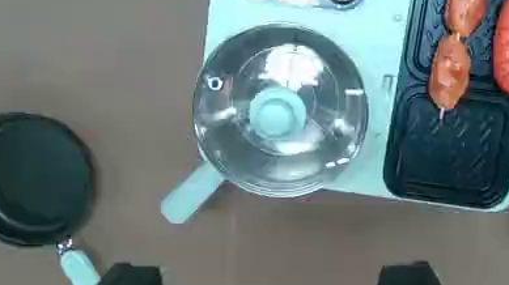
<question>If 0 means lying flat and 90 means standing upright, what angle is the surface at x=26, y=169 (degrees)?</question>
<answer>2</answer>
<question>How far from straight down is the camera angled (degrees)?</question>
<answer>14</answer>
